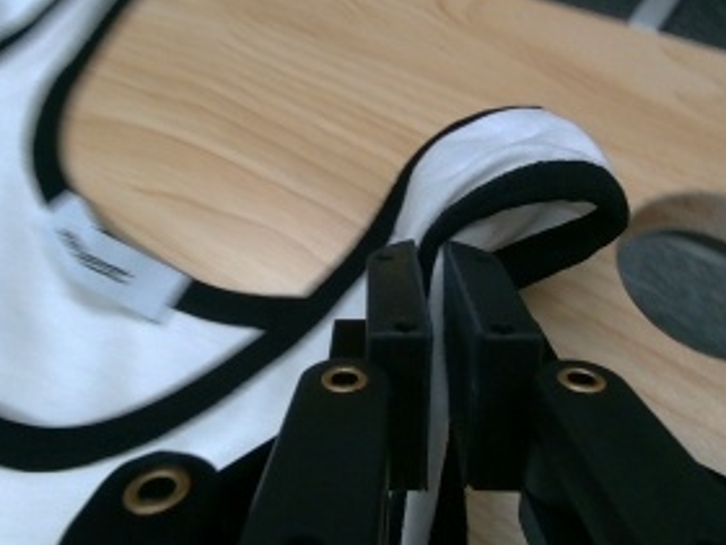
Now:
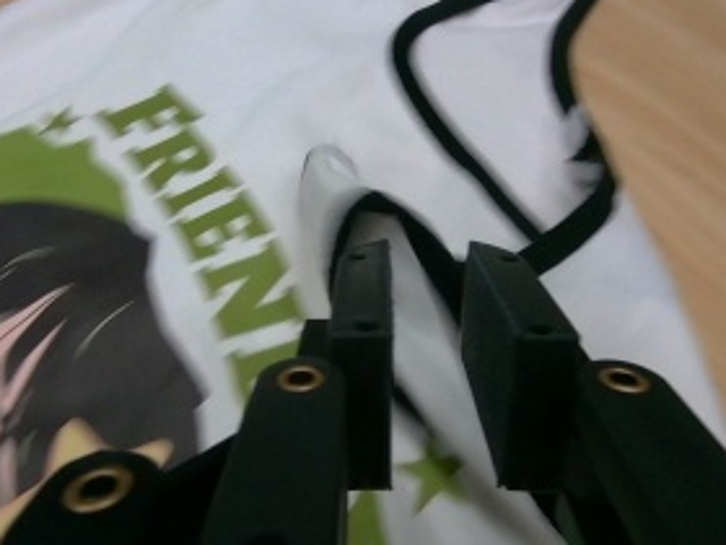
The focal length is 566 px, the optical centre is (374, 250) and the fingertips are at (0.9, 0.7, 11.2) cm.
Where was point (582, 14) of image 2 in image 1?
[91, 49]
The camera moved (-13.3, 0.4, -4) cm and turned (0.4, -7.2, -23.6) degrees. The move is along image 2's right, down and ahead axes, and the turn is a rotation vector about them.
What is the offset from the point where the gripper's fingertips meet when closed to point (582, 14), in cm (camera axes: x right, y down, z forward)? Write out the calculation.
Same point in image 1: (91, 49)
Lens distortion: small
Corrected for the turn = (91, 49) rotated by (-0.4, 7.2, 23.6) degrees = (270, -16)
Disparity in x = 270 − 582 = -312 px
Pixels from centre = 270 − 374 = -104 px
Depth = (focal length × move right − pixels from centre × move ahead) / disparity = (566 × (-13.3) − (-104) × (-4)) / (-312) = (-7527.8 − 416) / (-312) = -7943.8 / (-312) = 25.5 cm
Right of the camera = (x − centre x) × depth / focal length = (582 − 374) × 25.5 / 566 = 9.4 cm
Down from the camera = (y − centre y) × depth / focal length = (14 − 250) × 25.5 / 566 = -10.6 cm
Offset = (right, down, depth) − fingertips = (9.4, -10.6, 25.5) − (0.9, 0.7, 11.2) = (8.5, -11.3, 14.3) cm
Between the fingers? no
